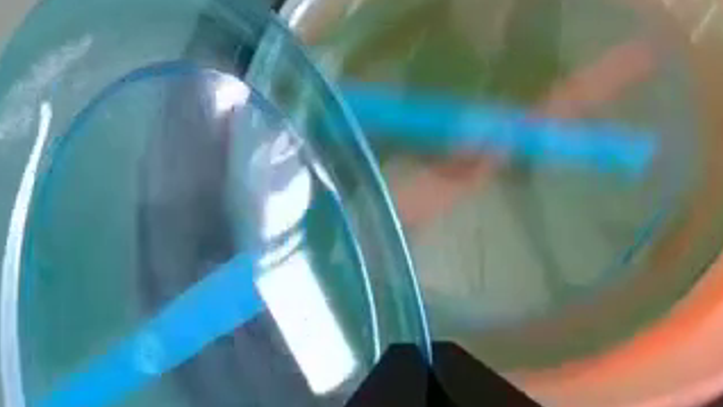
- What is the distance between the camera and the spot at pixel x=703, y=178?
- 20.6 centimeters
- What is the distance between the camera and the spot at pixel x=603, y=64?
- 23.4 centimeters
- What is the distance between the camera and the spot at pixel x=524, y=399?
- 8.4 centimeters
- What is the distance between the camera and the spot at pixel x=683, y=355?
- 18.5 centimeters
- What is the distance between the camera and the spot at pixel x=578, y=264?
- 21.1 centimeters
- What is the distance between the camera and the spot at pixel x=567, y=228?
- 21.8 centimeters
